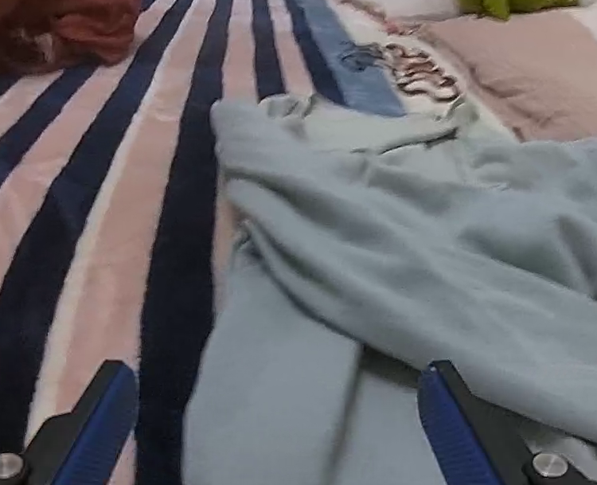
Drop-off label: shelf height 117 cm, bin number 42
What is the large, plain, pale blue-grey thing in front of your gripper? It is a piece of clothing made of soft fabric.
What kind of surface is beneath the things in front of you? A soft striped blanket or bedcover
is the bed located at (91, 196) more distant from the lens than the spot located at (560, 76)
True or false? False
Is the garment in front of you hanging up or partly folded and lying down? Partly folded and lying down
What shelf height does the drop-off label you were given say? The label gives a shelf height of 117 cm.
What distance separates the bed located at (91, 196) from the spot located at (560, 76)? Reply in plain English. 50.2 centimeters or so.
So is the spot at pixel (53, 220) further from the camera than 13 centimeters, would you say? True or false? True
